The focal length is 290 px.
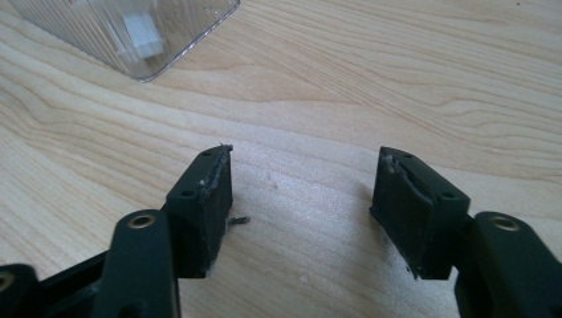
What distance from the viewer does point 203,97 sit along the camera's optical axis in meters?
0.132

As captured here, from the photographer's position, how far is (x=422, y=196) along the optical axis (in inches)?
2.85

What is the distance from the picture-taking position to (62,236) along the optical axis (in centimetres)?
10.1

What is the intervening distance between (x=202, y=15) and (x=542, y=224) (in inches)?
6.74

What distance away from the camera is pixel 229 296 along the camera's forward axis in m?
0.092

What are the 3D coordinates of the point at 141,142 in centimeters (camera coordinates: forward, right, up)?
(12.0, -5.8, 0.7)

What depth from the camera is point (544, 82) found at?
0.139 m

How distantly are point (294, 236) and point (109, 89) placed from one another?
110 mm

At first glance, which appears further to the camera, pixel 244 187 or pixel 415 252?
pixel 244 187

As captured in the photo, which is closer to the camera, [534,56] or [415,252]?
[415,252]

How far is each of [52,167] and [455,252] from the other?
0.469 ft

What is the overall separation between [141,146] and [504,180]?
5.81 inches

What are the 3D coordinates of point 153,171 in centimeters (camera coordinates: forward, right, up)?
(11.4, -5.0, -0.5)

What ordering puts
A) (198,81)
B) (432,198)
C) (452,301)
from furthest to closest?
(198,81) > (452,301) > (432,198)

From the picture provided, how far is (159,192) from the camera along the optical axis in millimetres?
109

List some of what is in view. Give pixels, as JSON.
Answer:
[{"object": "clear cup", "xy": [126, 31]}]

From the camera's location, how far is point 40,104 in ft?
0.426

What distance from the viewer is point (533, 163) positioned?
0.384 ft
